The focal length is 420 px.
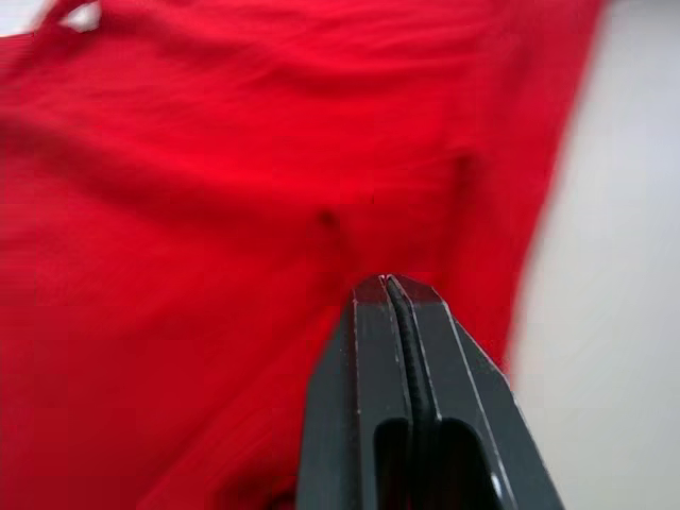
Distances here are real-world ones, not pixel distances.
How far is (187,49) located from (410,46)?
137 mm

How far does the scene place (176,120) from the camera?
0.212 m

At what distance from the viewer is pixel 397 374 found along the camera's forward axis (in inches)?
2.39

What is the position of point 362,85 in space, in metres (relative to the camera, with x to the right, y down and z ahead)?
(0.011, -0.085, 0.209)

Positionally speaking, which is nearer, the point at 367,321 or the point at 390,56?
the point at 367,321

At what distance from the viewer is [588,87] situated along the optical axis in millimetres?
173

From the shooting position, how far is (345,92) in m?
0.204

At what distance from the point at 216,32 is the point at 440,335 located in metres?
0.254

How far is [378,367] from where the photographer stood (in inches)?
2.43

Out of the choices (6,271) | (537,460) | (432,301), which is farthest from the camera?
(6,271)

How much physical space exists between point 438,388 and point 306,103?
0.560ft

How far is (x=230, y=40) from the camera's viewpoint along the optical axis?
9.73 inches

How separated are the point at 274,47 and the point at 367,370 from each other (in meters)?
0.225

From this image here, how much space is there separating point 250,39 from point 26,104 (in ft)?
0.458

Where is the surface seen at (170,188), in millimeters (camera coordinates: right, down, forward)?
(-72, -28, 177)

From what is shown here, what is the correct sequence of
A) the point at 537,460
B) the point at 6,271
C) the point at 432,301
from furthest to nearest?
the point at 6,271
the point at 432,301
the point at 537,460

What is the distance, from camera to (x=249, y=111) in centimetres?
20.6

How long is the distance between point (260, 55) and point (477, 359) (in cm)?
22.4

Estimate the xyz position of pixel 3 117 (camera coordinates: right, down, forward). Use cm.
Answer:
(-19.3, -7.8, 23.7)

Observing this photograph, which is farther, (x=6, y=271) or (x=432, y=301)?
(x=6, y=271)

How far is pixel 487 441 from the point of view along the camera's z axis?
2.15 inches

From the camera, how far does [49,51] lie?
10.49 inches

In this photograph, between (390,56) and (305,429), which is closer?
(305,429)
